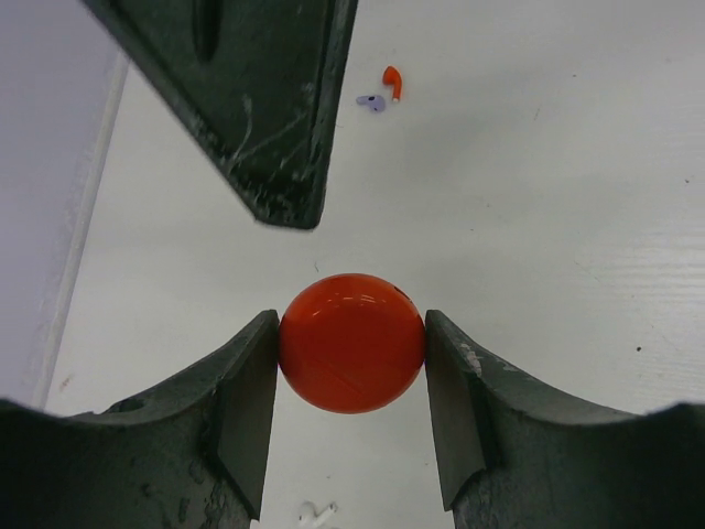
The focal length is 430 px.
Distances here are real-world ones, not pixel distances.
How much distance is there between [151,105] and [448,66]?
1.366 feet

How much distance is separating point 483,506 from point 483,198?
25.8cm

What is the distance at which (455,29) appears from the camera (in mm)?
359

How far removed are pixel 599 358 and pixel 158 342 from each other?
0.413m

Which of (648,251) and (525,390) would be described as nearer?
(525,390)

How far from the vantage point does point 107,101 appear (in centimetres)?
60.7

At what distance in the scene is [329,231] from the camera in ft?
1.234

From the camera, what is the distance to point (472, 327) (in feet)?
0.975

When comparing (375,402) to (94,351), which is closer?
(375,402)

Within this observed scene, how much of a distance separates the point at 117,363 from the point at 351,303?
0.456 meters

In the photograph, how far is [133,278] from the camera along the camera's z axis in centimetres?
50.4

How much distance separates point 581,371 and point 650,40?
0.223 m

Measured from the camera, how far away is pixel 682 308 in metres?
0.242

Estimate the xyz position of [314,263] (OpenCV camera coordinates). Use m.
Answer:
(-0.039, 0.000, 0.377)

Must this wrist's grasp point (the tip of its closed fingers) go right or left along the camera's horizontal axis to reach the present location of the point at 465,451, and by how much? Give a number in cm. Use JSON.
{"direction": "right", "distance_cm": 2.6}

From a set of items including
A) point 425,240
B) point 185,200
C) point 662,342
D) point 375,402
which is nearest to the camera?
point 375,402

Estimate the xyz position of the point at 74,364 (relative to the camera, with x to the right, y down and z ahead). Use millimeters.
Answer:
(-352, 124, 525)

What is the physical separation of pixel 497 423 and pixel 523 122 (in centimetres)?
28.7

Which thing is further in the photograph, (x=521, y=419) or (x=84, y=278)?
(x=84, y=278)

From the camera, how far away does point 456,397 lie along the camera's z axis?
103mm

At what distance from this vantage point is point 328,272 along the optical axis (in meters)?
0.367

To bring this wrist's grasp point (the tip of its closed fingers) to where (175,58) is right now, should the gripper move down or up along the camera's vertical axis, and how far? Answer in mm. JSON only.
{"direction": "up", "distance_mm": 60}

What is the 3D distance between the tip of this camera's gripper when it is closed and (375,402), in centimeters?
2.9

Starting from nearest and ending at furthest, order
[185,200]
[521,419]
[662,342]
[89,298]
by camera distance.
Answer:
[521,419] < [662,342] < [185,200] < [89,298]

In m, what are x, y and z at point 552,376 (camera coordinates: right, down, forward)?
(0.120, 0.070, 0.266)

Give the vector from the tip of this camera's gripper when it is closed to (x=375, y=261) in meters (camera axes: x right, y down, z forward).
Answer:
(0.015, -0.021, 0.198)

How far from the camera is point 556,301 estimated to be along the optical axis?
0.901ft
